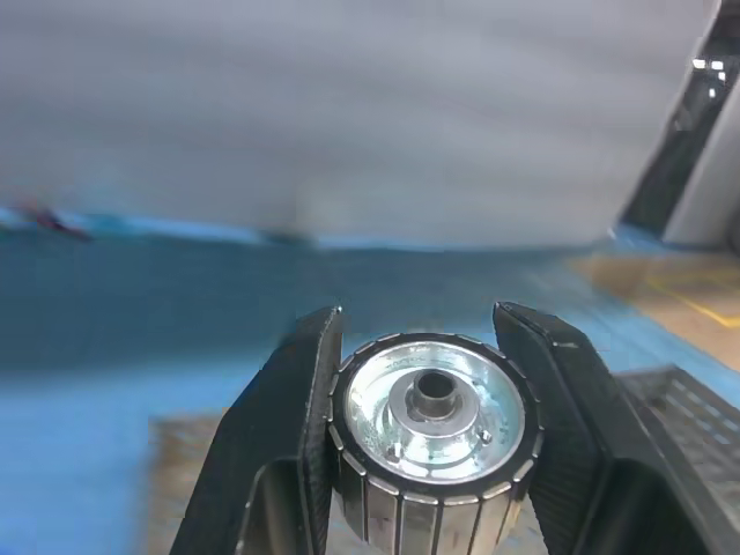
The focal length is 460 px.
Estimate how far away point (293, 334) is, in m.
0.09
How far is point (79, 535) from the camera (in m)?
0.21
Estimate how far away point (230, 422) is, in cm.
6.4
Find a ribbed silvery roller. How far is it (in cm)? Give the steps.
Position in the image: (435, 430)
Edges: (330, 444), (541, 444)
Size in the image = 541 - 330 = 211 px
Physical size ≈ 3.2 cm
Distance from the camera = focal length · physical size / size in the image = 460 · 3.2 / 211 = 7.0 cm
